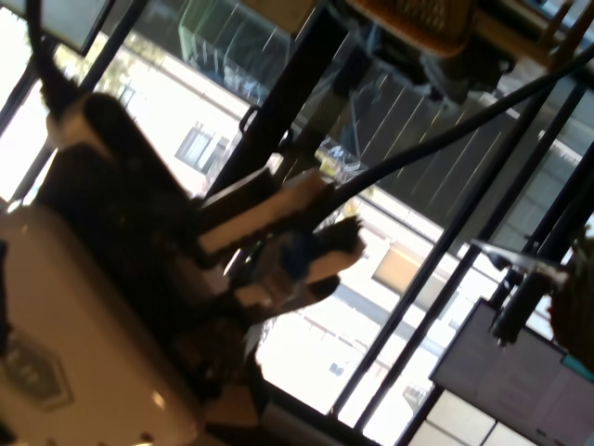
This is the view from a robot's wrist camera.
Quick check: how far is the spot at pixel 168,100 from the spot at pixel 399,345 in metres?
1.73
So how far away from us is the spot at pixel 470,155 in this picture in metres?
3.08
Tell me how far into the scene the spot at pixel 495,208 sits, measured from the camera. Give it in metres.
2.57
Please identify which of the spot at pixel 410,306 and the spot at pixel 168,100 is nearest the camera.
spot at pixel 410,306
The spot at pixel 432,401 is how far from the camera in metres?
2.40
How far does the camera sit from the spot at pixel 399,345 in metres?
2.61
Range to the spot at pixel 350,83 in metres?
2.49
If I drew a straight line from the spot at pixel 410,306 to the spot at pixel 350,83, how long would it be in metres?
1.05
